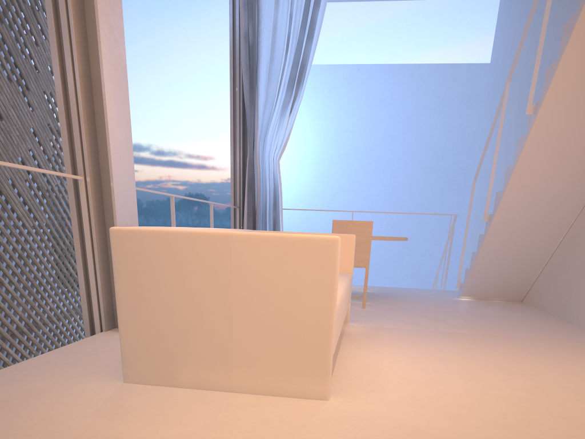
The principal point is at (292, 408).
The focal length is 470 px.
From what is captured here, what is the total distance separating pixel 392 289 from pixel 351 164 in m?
6.45

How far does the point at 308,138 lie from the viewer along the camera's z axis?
27.9ft

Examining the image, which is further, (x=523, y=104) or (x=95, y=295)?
(x=523, y=104)

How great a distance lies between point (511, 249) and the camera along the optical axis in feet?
7.99

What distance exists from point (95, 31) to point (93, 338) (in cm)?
90

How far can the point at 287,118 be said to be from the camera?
2.99 m

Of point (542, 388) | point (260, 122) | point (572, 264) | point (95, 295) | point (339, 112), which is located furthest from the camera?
point (339, 112)

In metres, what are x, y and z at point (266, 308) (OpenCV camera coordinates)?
(-0.06, -0.21, 1.01)

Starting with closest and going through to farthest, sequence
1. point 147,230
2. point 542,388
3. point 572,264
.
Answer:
point 147,230 < point 542,388 < point 572,264

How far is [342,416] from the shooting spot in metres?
0.97

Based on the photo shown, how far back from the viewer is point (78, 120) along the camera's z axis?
1.42 metres

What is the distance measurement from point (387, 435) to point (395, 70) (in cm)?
925

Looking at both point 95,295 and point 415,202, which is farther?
point 415,202

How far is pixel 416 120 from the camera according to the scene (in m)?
8.15

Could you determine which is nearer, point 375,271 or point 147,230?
point 147,230

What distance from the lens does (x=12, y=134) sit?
3.36 meters

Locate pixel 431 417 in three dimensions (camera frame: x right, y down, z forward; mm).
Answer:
(292, 19, 987)

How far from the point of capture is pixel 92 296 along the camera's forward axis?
1596 mm

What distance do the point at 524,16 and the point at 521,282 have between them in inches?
87.0

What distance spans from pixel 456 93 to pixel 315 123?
2422mm

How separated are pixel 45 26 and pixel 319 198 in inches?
227

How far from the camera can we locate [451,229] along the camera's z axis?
3.30 metres

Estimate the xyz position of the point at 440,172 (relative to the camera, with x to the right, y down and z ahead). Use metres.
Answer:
(2.64, -4.20, 8.36)
